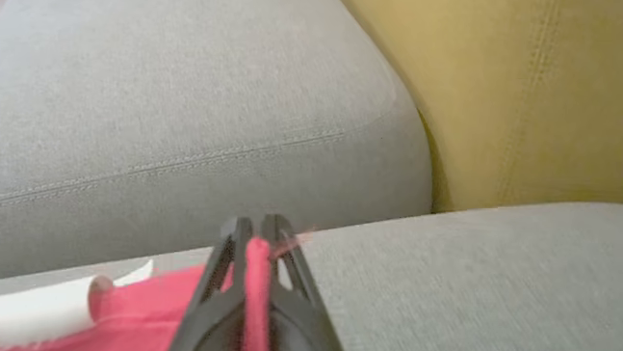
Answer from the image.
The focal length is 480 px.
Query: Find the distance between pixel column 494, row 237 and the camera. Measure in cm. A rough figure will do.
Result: 31 centimeters
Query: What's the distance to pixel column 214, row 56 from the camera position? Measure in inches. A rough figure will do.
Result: 20 inches
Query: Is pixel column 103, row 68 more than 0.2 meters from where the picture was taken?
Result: yes
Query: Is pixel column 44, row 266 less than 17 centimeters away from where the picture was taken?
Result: no
